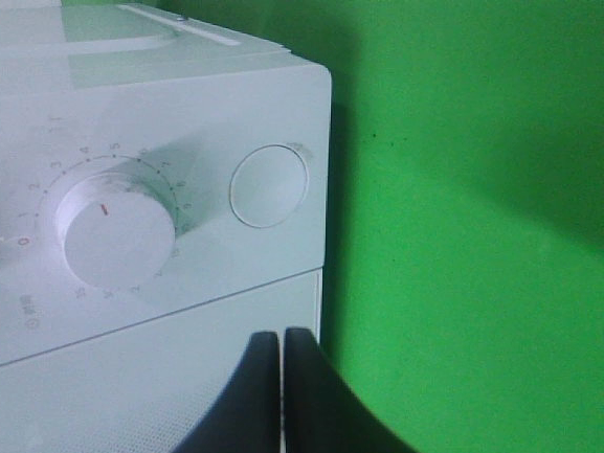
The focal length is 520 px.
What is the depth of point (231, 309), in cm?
22.6
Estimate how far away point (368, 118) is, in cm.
20.9
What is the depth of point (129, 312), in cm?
20.5
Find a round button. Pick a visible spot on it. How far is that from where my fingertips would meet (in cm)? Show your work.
Where the fingertips would meet: pixel (270, 367), depth ≈ 12.0 cm
Round button: pixel (267, 185), depth ≈ 20.5 cm
Forward = object depth - fingertip depth = 20.5 - 12.0 = 8.5 cm
Right of the fingertips ≈ -0.1 cm
Down from the fingertips ≈ -4.9 cm
Straight-line distance = √(forward² + right² + down²) = √(8.5² + (-0.1)² + (-4.9)²) = 9.8 cm
